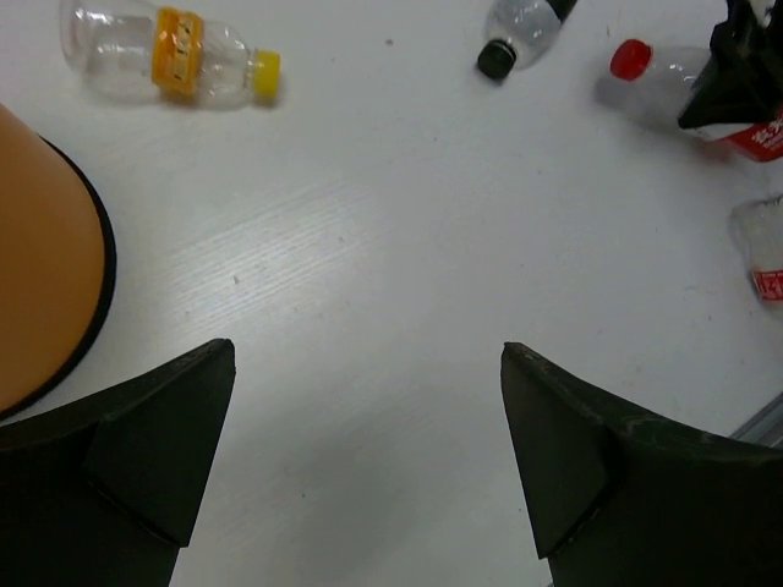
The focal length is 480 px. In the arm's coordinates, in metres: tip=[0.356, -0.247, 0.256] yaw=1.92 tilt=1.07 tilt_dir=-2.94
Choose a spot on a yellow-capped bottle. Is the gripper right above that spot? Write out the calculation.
Yellow-capped bottle: pixel (171, 66)
Where the gripper would land: (300, 368)
Error right in the picture ≈ -0.104 m
Error up in the picture ≈ 0.212 m
Picture right, in the arm's axes = (cos(yaw), sin(yaw)) = (cos(1.92), sin(1.92)) = (-0.342, 0.940)
Picture up, in the arm's axes = (-sin(yaw), cos(yaw)) = (-0.940, -0.342)
Move = error right * picture right + error up * picture up = -0.104 * (-0.342, 0.940) + 0.212 * (-0.940, -0.342) = (-0.164, -0.170) m
New position = tip + move = (0.356, -0.247) + (-0.164, -0.170) = (0.192, -0.417) m
Distance to move = sqrt((-0.164)^2 + (-0.170)^2) = 0.236 m
Lined up (within 0.02 m)? 0.236 >= 0.02, so no
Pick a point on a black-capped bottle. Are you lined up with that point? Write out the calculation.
Black-capped bottle: pixel (520, 28)
Where the gripper would land: (300, 368)
Error right in the picture ≈ 0.176 m
Error up in the picture ≈ 0.294 m
Picture right, in the arm's axes = (cos(yaw), sin(yaw)) = (cos(1.92), sin(1.92)) = (-0.342, 0.940)
Picture up, in the arm's axes = (-sin(yaw), cos(yaw)) = (-0.940, -0.342)
Move = error right * picture right + error up * picture up = 0.176 * (-0.342, 0.940) + 0.294 * (-0.940, -0.342) = (-0.337, 0.065) m
New position = tip + move = (0.356, -0.247) + (-0.337, 0.065) = (0.019, -0.182) m
Distance to move = sqrt((-0.337)^2 + 0.065^2) = 0.343 m
Lined up (within 0.02 m)? 0.343 >= 0.02, so no
